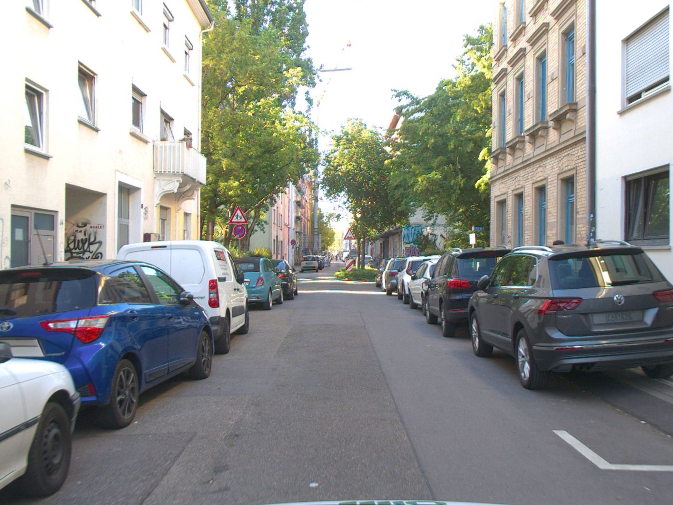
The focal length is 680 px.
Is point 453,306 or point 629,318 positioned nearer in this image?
point 629,318

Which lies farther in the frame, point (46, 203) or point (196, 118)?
point (196, 118)

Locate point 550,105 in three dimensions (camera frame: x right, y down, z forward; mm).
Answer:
(6006, -3914, 18827)

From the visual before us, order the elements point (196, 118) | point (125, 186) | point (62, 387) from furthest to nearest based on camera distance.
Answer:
point (196, 118), point (125, 186), point (62, 387)

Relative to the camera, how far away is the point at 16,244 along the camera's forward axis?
1335 centimetres

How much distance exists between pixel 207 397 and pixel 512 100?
18.3 meters

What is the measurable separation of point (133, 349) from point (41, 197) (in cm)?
876

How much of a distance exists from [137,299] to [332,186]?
37.5 metres

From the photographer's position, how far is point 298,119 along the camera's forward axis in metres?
44.8

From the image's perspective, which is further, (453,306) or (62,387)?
(453,306)

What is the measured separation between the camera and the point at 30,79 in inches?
527

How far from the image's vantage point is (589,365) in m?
7.39

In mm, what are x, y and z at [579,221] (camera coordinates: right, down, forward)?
(5975, -727, 16535)

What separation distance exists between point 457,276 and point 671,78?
510 centimetres

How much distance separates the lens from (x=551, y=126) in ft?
61.5

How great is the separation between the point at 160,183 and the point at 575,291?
17507mm

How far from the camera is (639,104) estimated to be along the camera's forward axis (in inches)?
515

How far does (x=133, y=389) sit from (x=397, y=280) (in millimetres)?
21101

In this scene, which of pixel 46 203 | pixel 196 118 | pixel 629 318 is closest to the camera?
pixel 629 318

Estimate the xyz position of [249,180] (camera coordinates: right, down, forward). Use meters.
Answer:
(-4.28, -3.40, 33.67)

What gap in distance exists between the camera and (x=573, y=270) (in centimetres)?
762

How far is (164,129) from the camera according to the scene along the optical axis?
24041 mm

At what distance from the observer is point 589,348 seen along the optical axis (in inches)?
290
